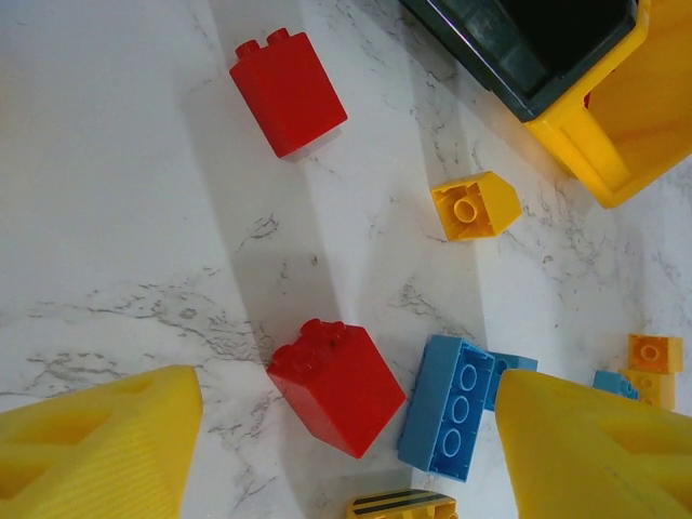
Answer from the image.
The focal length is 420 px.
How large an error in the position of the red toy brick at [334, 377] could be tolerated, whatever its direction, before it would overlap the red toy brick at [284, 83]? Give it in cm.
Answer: 6.7
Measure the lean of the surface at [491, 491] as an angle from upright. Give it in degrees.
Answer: 90
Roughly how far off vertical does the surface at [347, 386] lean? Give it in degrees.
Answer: 89
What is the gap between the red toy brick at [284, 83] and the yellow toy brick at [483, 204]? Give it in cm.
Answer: 7.1
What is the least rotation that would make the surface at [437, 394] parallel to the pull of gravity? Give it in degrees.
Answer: 0
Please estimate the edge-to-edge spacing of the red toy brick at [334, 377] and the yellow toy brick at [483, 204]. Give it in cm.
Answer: 9.4
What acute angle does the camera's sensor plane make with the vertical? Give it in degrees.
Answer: 53
